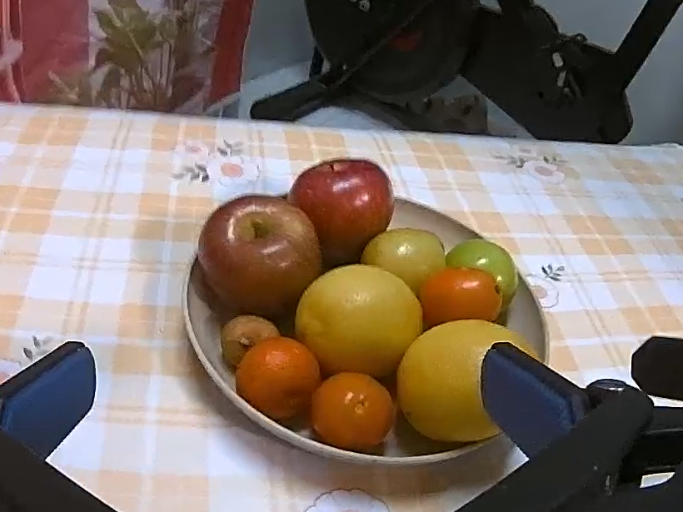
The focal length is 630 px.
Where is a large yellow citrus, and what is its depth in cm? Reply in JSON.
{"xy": [361, 316], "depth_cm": 27.4}
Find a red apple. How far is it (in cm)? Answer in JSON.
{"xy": [258, 253], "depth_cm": 29.9}
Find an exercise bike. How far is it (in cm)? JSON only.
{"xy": [397, 20], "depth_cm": 138.5}
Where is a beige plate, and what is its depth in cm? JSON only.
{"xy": [198, 309], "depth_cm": 31.1}
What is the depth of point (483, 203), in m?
0.457
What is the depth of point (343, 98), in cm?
160.2
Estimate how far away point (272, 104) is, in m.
1.511
